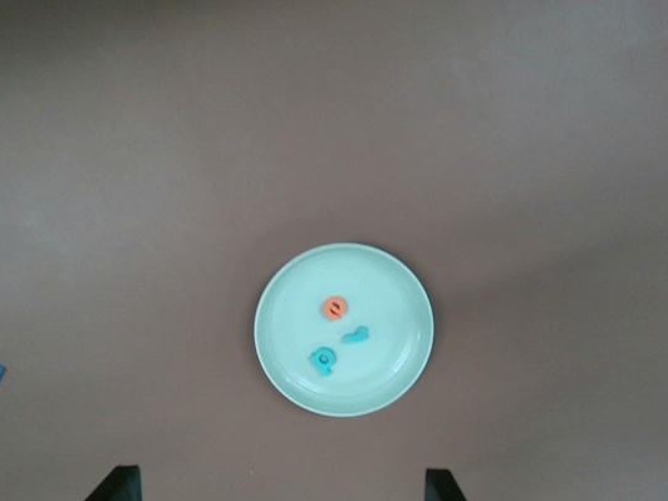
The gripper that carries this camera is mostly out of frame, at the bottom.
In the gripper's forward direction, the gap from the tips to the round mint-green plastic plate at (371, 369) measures forty centimetres.
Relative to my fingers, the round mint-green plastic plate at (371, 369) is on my right.
